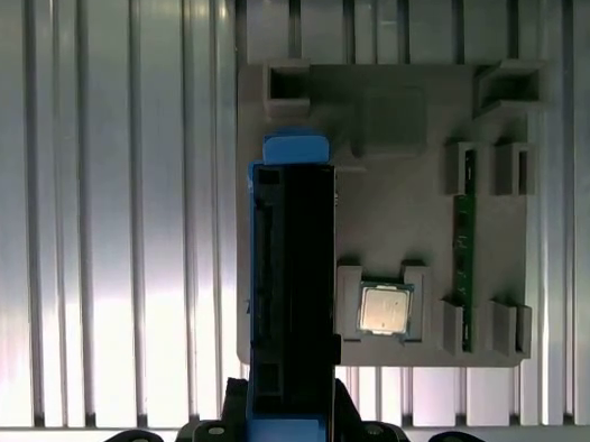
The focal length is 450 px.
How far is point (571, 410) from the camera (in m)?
0.330
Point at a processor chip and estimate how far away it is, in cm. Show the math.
Pixel: (386, 304)
Edge pixels: (381, 333), (387, 285)
Apparent span = sqrt((387 - 381)^2 + (333 - 285)^2) = 48 px
Real span ≈ 3.4 cm
Depth = focal length * real span / apparent span = 450 * 3.4 / 48 = 31.9 cm
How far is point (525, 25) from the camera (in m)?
0.319
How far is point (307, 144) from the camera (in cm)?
12.5
